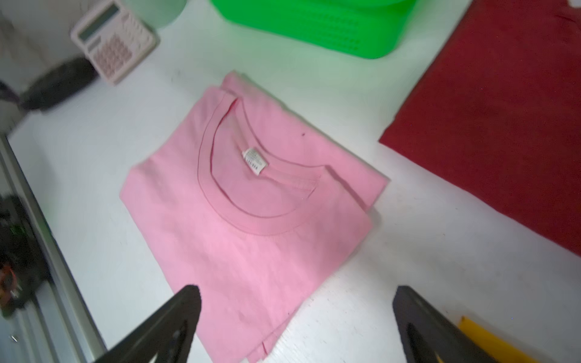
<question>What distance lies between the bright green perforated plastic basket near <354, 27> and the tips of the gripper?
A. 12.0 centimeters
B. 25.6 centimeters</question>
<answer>B</answer>
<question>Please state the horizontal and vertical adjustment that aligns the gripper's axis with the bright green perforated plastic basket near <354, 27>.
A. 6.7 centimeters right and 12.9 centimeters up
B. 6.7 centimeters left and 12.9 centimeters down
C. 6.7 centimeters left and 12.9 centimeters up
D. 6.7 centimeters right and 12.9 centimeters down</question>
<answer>A</answer>
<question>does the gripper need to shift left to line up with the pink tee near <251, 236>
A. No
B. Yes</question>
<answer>B</answer>
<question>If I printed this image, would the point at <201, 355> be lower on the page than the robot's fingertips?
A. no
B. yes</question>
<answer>B</answer>
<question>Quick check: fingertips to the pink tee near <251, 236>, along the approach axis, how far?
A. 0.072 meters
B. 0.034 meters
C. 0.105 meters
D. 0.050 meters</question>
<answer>C</answer>
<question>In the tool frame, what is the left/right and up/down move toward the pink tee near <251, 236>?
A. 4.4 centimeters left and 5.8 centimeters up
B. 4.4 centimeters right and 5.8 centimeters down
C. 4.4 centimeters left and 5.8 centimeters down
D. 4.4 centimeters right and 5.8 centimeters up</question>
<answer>C</answer>
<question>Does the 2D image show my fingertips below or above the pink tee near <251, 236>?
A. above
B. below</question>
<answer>B</answer>
